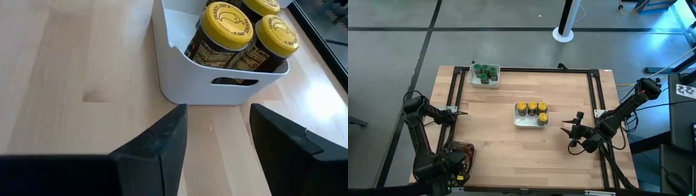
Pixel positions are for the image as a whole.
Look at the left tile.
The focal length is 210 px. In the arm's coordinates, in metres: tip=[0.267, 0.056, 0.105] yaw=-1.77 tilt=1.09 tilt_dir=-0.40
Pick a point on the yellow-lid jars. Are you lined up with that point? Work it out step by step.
Yellow-lid jars: pixel (240, 21)
Spot straight below the gripper: (168, 175)
Gap right in the picture ≈ 0.030 m
Gap up in the picture ≈ 0.106 m
Picture right, in the arm's axes = (cos(yaw), sin(yaw)) = (cos(-1.77), sin(-1.77)) = (-0.198, -0.980)
Picture up, in the arm's axes = (-sin(yaw), cos(yaw)) = (0.980, -0.198)
Move = gap right × picture right + gap up × picture up = 0.030 × (-0.198, -0.980) + 0.106 × (0.980, -0.198) = (0.098, -0.050) m
Target = tip + move = (0.267, 0.056) + (0.098, -0.050) = (0.365, 0.006) m
Length of the move = √(0.098² + (-0.050)²) = 0.110 m
Lined up (within 0.02 m)? 0.110 ≥ 0.02, so no
